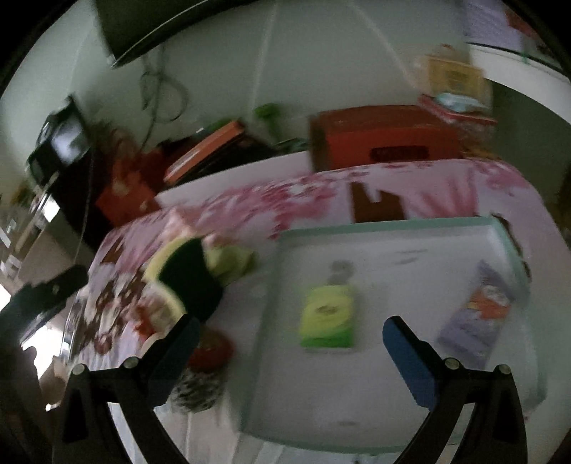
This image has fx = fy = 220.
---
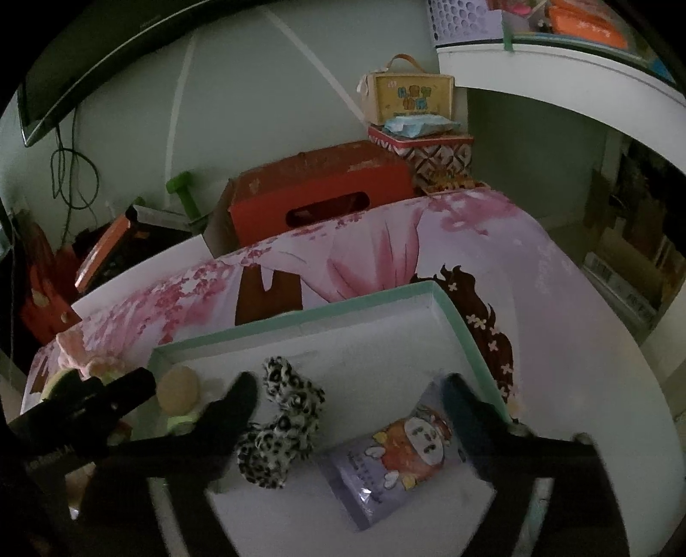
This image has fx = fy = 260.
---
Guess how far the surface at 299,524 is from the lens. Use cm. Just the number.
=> 12.9
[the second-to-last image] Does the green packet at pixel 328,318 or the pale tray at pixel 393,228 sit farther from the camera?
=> pale tray
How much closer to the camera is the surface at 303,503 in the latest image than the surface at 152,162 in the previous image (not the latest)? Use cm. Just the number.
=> 35.3
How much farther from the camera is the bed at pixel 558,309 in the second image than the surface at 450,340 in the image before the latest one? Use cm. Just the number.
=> 5.2
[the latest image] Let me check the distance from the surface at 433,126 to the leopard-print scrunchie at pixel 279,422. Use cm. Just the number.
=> 56.1
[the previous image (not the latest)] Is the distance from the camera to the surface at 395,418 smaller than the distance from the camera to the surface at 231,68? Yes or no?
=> Yes.
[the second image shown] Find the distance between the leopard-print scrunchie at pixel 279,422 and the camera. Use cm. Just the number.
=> 14.0
